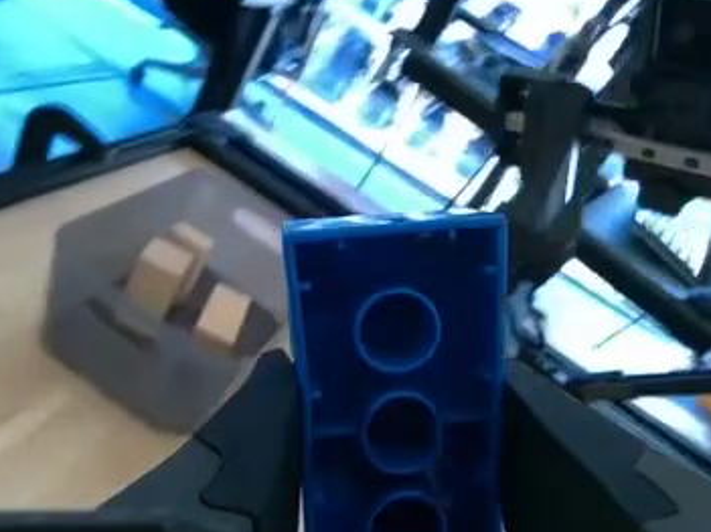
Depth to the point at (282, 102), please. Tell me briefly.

The point at (282, 102) lies at roughly 357.3 centimeters from the camera.

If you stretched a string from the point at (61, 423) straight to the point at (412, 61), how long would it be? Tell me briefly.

distance from the point at (61, 423) to the point at (412, 61) is roughly 95.9 centimeters

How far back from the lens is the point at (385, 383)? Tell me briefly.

Seen from the camera, the point at (385, 383) lies at a depth of 9.3 centimeters.

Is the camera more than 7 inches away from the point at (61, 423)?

Yes.

